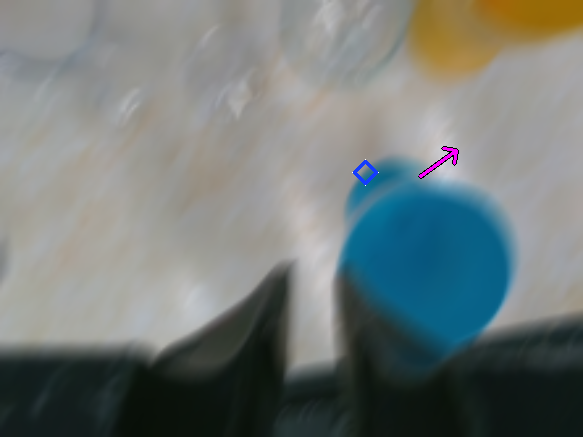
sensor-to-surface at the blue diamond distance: 337mm
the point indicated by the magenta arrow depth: 320mm
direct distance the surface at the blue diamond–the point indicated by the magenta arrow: 78mm
